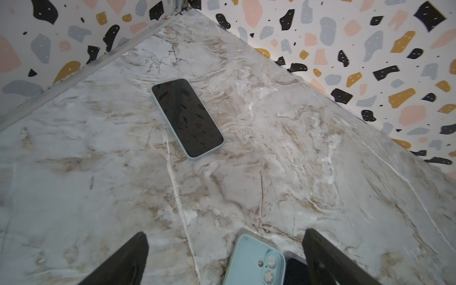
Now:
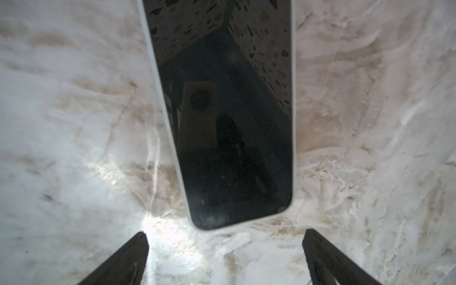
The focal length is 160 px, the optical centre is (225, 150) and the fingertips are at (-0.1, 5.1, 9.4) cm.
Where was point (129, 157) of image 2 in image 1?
[157, 142]
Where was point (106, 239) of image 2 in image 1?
[151, 180]
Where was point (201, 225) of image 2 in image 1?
[192, 155]
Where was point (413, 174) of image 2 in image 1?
[269, 123]
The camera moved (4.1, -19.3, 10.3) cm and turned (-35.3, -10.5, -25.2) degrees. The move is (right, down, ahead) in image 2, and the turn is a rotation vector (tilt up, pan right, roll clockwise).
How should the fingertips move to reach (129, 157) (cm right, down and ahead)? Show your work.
In image 1: (157, 142)
Lens distortion: small
Corrected for the turn = (157, 142) rotated by (35.3, 10.5, 25.2) degrees = (211, -1)
Disparity in y = -1 - 157 = -158 px
Pixels from centre = -1 - 150 = -151 px
Depth = (focal length * move down - pixels from centre * move ahead) / disparity = (160 * (-19.3) - (-151) * 10.3) / (-158) = (-3088 - (-1555.3)) / (-158) = -1532.7 / (-158) = 9.7 cm
Right of the camera = (x - centre x) * depth / focal length = (129 - 225) * 9.7 / 160 = -5.8 cm
Down from the camera = (y - centre y) * depth / focal length = (157 - 150) * 9.7 / 160 = 0.4 cm
Offset = (right, down, depth) - fingertips = (-5.8, 0.4, 9.7) - (-0.1, 5.1, 9.4) = (-5.7, -4.7, 0.3) cm
Would the fingertips close on that exact spot? no
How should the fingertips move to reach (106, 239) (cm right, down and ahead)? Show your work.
In image 1: (151, 180)
Lens distortion: small
Corrected for the turn = (151, 180) rotated by (35.3, 10.5, 25.2) degrees = (194, 49)
Disparity in y = 49 - 239 = -190 px
Pixels from centre = 49 - 150 = -101 px
Depth = (focal length * move down - pixels from centre * move ahead) / disparity = (160 * (-19.3) - (-101) * 10.3) / (-190) = (-3088 - (-1040.3)) / (-190) = -2047.7 / (-190) = 10.8 cm
Right of the camera ≈ -8.1 cm
Down from the camera ≈ 5.7 cm
Offset = (right, down, depth) - fingertips = (-8.1, 5.7, 10.8) - (-0.1, 5.1, 9.4) = (-8.0, 0.6, 1.4) cm
Would the fingertips close on that exact spot? no
